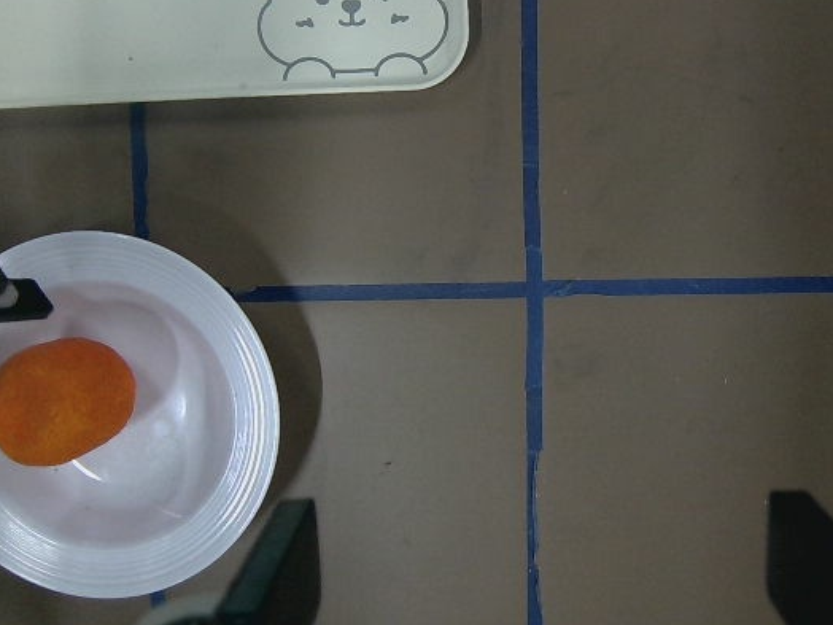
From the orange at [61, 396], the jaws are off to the right as seen in the photo.
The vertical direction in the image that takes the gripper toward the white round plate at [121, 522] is down.
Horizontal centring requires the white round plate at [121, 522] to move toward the right.
